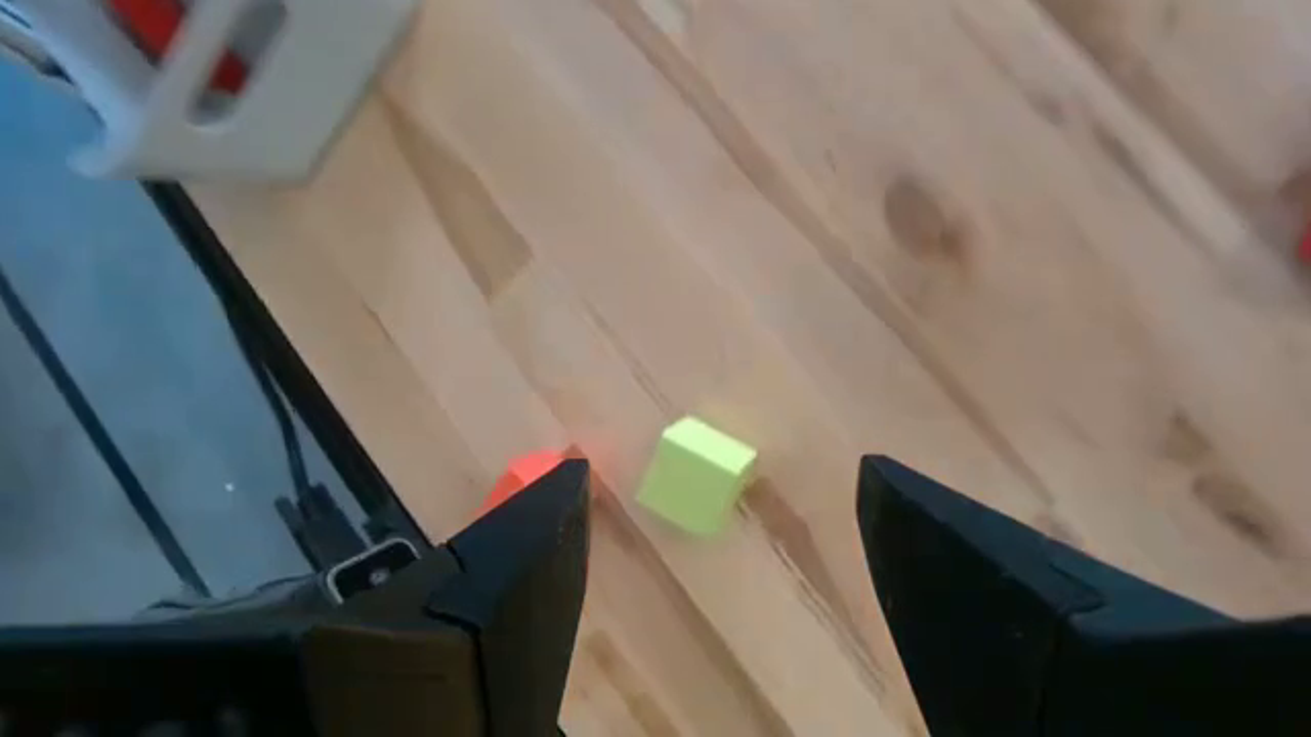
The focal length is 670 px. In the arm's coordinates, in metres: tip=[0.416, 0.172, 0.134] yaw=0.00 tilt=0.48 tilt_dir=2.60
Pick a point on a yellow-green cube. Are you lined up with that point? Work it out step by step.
Yellow-green cube: at (699, 471)
Spot straight below the gripper: (856, 380)
Offset right in the image ≈ -0.046 m
Offset up in the image ≈ -0.030 m
Image right, in the arm's axes = (cos(yaw), sin(yaw)) = (cos(0.00), sin(0.00)) = (1.000, 0.000)
Image up, in the arm's axes = (-sin(yaw), cos(yaw)) = (0.000, 1.000)
Move = offset right × image right + offset up × image up = -0.046 × (1.000, 0.000) + (-0.030) × (0.000, 1.000) = (-0.046, -0.030) m
Target = tip + move = (0.416, 0.172) + (-0.046, -0.030) = (0.370, 0.142) m
Distance to move = √((-0.046)² + (-0.030)²) = 0.055 m
Lined up (within 0.02 m)? 0.055 ≥ 0.02, so no
